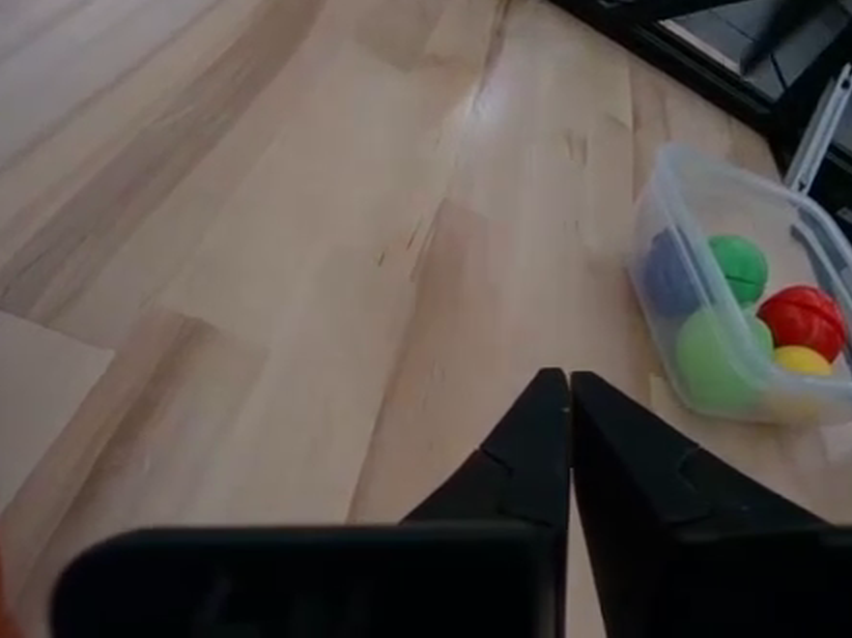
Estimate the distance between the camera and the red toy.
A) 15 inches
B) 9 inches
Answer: A)
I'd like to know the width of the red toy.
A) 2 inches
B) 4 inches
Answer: A)
